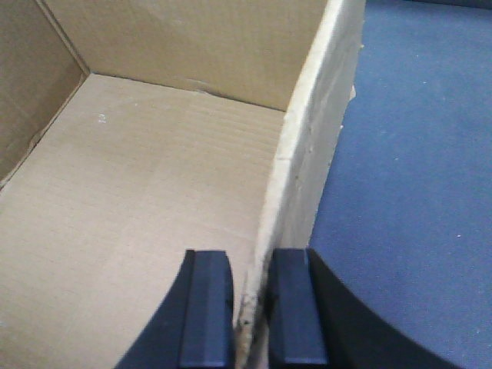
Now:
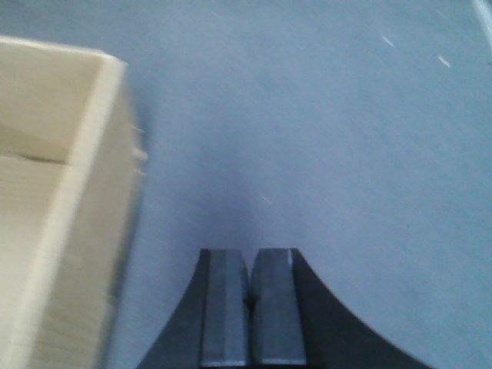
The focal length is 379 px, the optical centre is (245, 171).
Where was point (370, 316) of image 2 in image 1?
out of view
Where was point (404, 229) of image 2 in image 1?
out of view
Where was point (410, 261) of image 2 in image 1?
out of view
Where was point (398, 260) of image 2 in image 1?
out of view
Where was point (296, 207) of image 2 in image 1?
[479, 260]
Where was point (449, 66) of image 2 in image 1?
out of view
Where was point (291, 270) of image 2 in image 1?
on the gripper
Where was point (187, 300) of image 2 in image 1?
on the gripper
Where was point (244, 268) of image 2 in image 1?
on the gripper
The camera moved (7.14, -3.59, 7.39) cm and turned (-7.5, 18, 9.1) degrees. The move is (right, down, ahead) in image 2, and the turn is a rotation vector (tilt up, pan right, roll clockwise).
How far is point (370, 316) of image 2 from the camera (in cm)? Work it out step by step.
Match in image 1: out of view, so can't triangulate
Estimated depth ≈ 42.0 cm
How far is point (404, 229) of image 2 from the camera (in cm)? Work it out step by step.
Match in image 1: out of view, so can't triangulate
Estimated depth ≈ 47.3 cm
